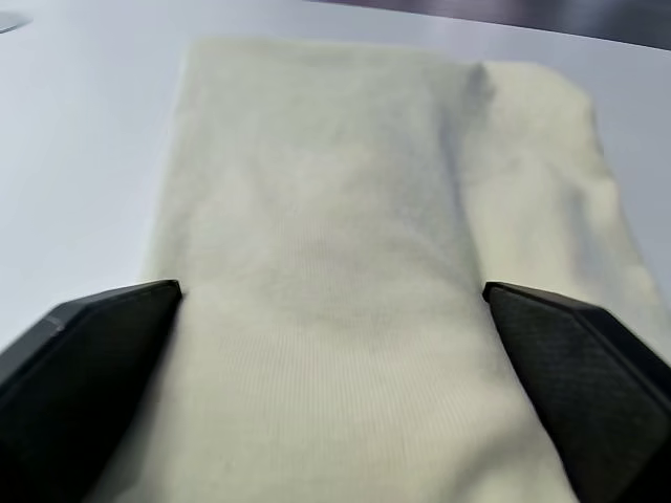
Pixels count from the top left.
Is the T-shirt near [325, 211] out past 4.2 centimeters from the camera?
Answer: Yes.
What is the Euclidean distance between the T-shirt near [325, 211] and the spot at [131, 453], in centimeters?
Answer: It comes to 8.0 centimeters.
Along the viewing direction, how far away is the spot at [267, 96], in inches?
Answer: I'd estimate 5.6 inches.
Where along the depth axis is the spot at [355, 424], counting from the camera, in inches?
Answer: Looks like 2.7 inches.
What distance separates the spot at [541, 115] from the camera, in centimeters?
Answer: Looks like 16.0 centimeters.
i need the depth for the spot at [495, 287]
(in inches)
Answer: It's roughly 3.4 inches from the lens.
